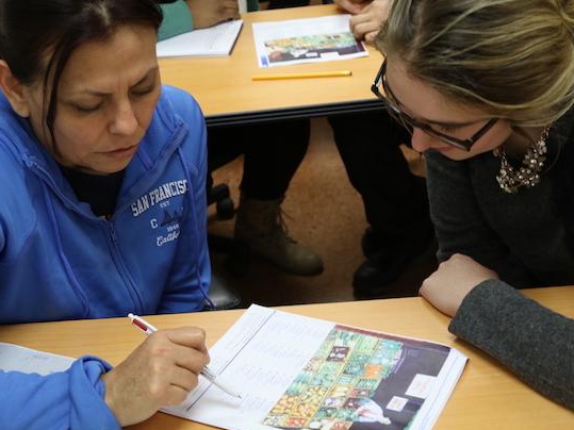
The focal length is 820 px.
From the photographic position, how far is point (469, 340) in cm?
113

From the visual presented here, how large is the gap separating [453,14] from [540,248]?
0.52 meters

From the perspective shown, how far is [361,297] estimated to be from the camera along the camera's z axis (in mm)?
2558

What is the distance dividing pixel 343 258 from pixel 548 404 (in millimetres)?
1726

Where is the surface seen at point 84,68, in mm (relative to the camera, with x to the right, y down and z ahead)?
(-278, -201, 1113)

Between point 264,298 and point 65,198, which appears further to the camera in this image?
point 264,298

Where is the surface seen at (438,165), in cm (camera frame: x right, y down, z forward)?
(26, -9, 142)

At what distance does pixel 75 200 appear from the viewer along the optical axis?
1246 millimetres

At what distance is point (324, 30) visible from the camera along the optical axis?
227cm

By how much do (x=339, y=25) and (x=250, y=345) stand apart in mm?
1365

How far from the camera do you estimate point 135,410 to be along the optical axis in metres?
1.01

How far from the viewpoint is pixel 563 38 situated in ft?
3.51

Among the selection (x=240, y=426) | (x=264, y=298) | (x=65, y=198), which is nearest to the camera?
(x=240, y=426)

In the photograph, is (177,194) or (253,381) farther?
(177,194)

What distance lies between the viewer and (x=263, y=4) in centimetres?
338

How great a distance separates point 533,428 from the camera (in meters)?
1.00

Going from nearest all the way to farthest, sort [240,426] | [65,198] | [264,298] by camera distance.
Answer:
[240,426] → [65,198] → [264,298]

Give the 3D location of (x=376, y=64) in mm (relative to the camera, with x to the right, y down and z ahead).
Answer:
(223, -376, 2041)

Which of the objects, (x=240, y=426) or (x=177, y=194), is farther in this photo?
(x=177, y=194)

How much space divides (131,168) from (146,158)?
1.3 inches

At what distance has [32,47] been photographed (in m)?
1.11

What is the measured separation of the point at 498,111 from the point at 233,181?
2.25 meters

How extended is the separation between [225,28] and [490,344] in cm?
151
